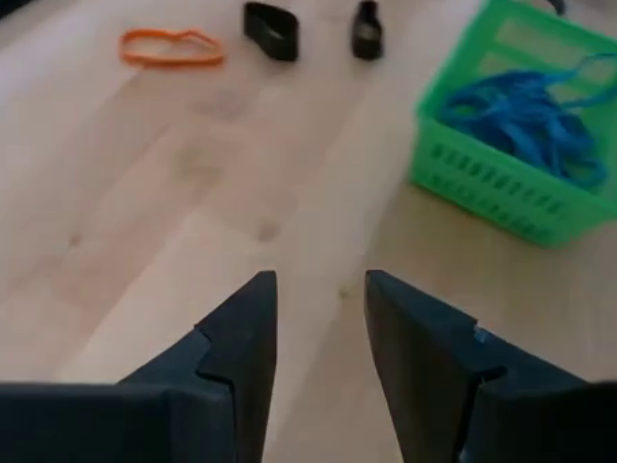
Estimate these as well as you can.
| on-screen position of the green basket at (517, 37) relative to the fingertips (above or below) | above |
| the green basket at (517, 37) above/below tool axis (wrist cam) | 7.0 centimetres up |
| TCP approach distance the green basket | 23.1 centimetres |
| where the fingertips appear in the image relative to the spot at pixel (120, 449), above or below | above |
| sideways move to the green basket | 15.3 centimetres to the right |
